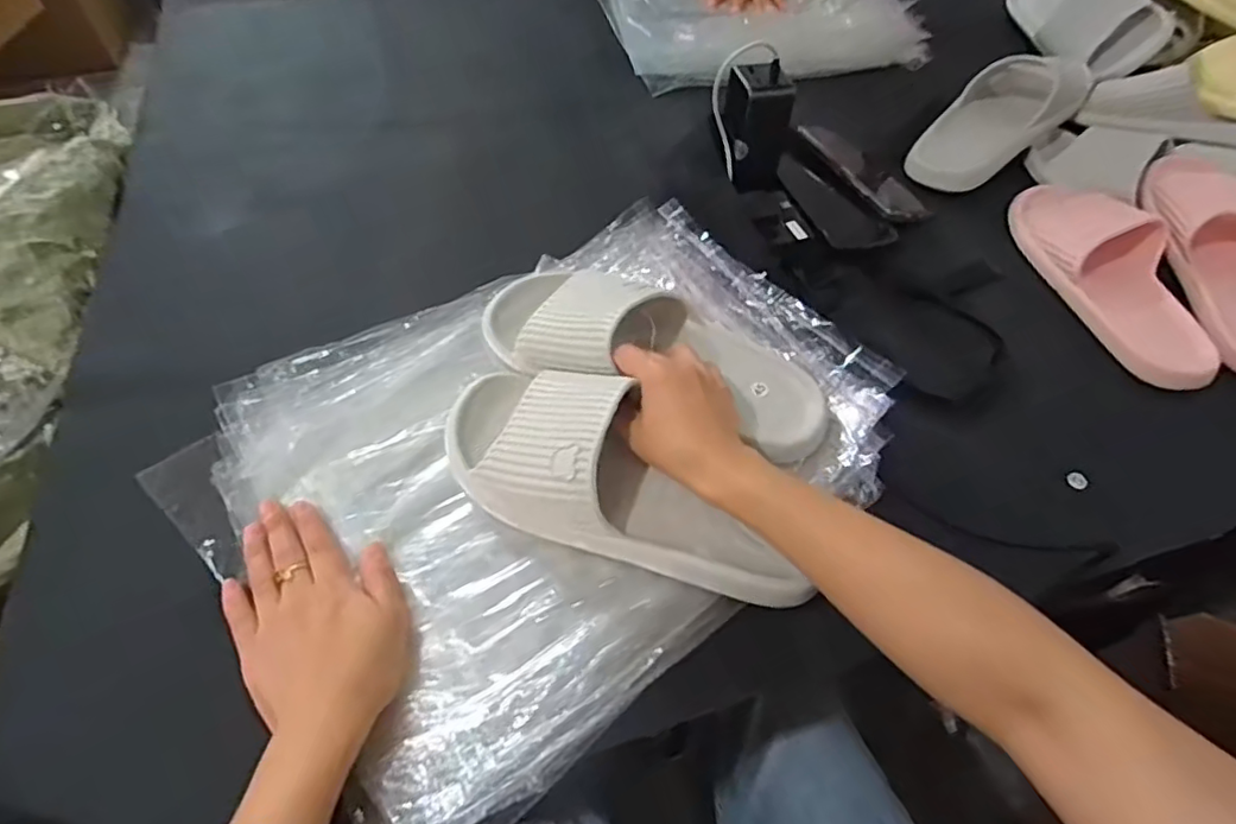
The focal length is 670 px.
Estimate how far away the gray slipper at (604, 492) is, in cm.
43.7
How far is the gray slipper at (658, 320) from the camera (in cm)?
52.1
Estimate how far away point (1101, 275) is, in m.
0.597
